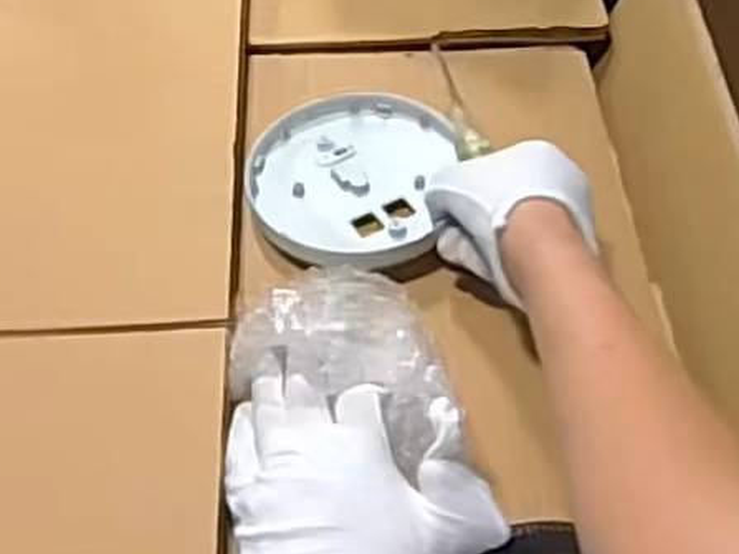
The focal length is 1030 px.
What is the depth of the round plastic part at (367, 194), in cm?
64.0
